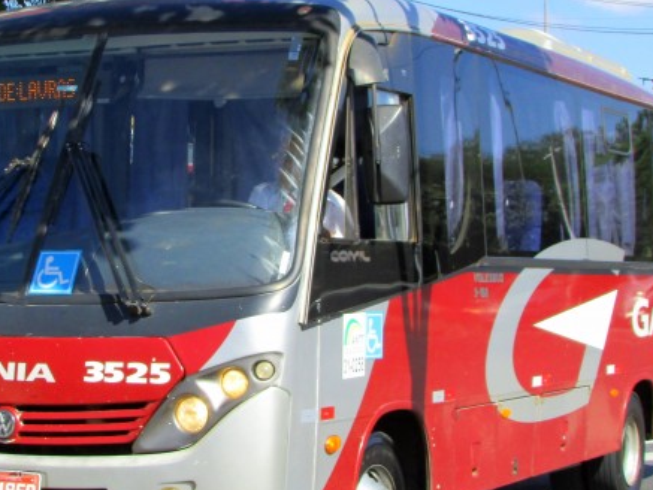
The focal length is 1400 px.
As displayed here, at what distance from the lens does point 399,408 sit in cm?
731

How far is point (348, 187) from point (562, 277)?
121 inches

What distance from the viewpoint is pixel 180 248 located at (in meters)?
6.41

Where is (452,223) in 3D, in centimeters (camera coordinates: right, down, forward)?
(72, -12, 813)

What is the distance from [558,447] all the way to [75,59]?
14.3 feet

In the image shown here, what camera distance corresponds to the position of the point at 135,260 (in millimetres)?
6372

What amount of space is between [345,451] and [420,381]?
37.1 inches

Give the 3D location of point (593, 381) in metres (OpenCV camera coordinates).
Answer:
(1.91, 0.98, 10.09)

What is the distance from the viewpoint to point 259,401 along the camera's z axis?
611cm

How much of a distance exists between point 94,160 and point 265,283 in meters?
1.09

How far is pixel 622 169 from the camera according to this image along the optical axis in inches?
440

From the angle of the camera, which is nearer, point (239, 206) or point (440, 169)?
point (239, 206)

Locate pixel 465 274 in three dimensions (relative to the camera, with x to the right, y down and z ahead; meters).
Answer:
(0.81, 0.17, 8.21)

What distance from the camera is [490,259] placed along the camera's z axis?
28.1ft

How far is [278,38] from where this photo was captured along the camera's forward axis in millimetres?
6886

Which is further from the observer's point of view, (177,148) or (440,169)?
(440,169)

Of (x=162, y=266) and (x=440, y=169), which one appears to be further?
(x=440, y=169)

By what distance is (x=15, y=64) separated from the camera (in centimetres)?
716

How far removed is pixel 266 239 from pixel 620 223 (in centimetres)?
521

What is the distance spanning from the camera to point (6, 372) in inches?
247

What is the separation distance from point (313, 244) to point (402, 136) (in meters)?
0.85
